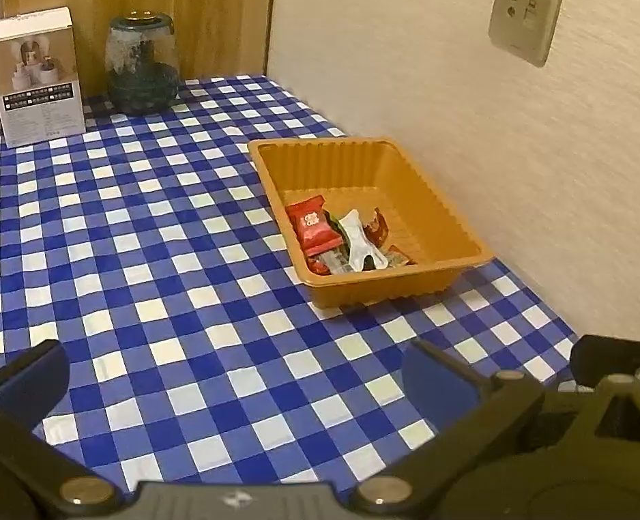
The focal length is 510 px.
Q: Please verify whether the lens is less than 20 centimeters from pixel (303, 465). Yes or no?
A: no
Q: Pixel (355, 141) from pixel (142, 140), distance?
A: Somewhere around 327 millimeters.
